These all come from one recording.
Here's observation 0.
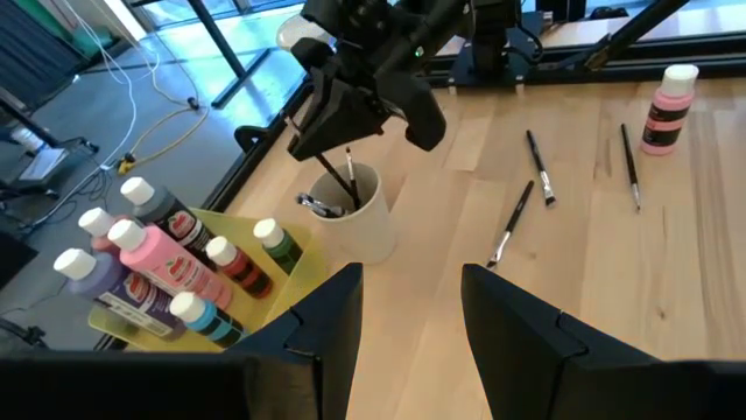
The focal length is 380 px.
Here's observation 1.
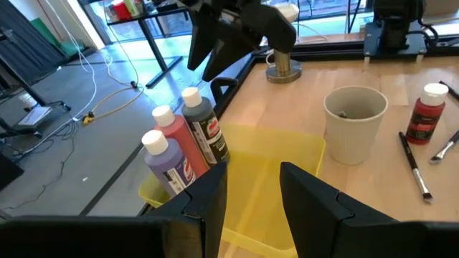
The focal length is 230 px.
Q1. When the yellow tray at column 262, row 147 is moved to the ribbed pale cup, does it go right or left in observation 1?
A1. right

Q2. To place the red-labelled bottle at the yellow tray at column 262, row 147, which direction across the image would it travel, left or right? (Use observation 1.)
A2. left

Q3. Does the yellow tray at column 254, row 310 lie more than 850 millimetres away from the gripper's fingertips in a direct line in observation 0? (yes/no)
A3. no

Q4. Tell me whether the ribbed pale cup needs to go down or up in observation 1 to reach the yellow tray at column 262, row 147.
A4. down

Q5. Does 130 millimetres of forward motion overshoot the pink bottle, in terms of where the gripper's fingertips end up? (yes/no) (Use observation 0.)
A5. no

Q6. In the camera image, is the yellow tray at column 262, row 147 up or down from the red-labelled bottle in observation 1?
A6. down

